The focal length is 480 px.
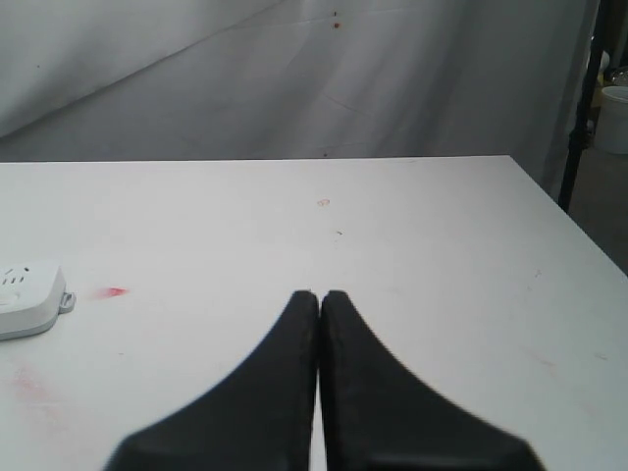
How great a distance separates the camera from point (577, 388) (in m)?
0.35

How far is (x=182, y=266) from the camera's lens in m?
0.47

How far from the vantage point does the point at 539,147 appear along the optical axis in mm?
1078

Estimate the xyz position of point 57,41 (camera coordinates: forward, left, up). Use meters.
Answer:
(0.821, 0.430, 0.293)

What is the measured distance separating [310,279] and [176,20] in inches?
23.47

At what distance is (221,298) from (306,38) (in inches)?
24.07

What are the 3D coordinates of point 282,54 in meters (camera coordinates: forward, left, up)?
(0.896, 0.057, 0.298)

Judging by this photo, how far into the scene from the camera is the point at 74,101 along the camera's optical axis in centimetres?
87.5

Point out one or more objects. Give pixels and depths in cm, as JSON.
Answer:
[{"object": "power strip", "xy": [27, 298], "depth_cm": 37.8}]

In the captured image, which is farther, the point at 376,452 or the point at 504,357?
the point at 504,357

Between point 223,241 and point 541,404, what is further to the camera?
point 223,241

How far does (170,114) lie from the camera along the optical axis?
91.4 cm

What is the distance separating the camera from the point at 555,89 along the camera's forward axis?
1.01 m

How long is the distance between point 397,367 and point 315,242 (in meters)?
0.43

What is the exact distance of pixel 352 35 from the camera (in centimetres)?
90.0

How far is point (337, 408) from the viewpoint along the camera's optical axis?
7.3 centimetres

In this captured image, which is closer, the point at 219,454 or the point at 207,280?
the point at 219,454

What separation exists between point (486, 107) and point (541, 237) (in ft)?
1.81
